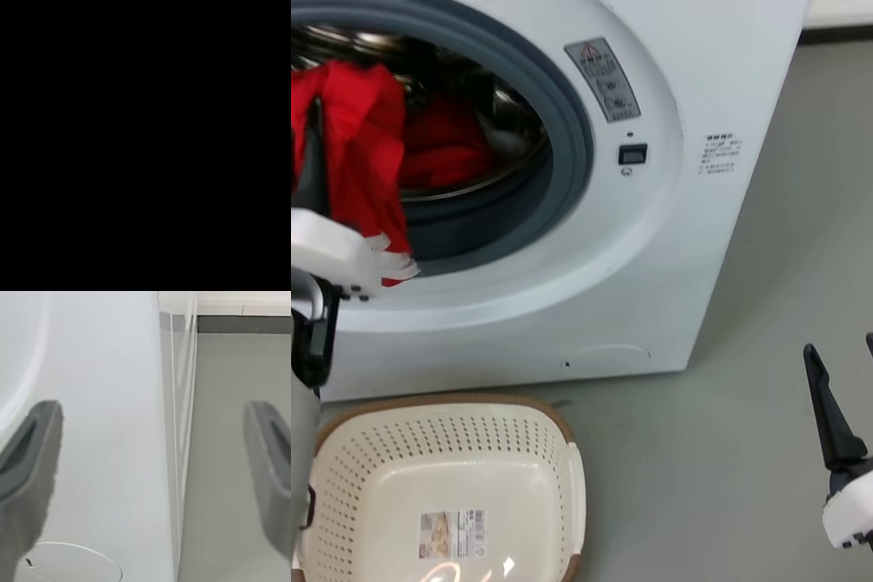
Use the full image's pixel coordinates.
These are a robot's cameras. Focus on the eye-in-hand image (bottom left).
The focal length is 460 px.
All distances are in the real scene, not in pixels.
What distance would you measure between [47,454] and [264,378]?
80.6 cm

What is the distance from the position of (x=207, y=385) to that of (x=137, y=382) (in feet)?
1.824

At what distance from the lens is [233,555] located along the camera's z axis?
620 mm

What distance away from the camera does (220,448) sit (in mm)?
748

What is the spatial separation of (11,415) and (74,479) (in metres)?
0.084

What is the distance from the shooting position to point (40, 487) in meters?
0.092

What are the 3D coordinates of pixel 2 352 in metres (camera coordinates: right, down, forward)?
(-0.106, -0.062, 0.335)

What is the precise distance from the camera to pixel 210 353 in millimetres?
926

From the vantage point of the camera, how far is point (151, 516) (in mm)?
431

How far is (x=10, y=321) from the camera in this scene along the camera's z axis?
0.313m

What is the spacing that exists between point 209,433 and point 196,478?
0.099 metres

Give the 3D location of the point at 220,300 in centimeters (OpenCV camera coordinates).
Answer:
(15.1, -27.6, 91.4)

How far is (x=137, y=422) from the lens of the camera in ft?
1.121

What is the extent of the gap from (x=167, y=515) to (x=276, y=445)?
13.28 inches

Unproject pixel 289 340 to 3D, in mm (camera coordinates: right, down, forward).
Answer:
(293, -196, 928)

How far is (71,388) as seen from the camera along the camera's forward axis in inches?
12.79

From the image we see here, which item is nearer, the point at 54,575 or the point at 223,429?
the point at 54,575

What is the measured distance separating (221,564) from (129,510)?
0.772 feet

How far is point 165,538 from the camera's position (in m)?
0.456
